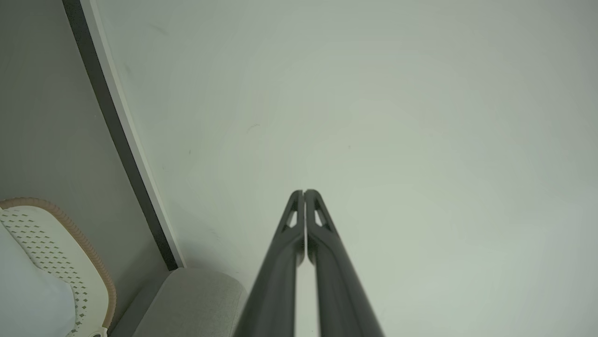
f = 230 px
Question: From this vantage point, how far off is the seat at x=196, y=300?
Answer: About 59.9 cm

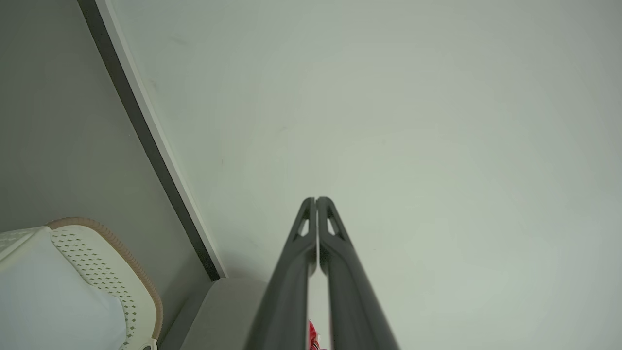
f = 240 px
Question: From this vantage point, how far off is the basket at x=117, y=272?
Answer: About 40.3 cm

